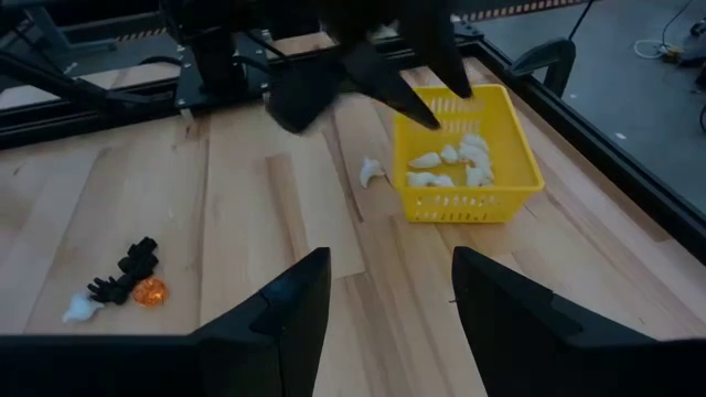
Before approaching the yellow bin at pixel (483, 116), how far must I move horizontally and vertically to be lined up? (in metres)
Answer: 0.123 m right, then 0.006 m up
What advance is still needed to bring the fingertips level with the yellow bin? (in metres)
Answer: about 0.290 m
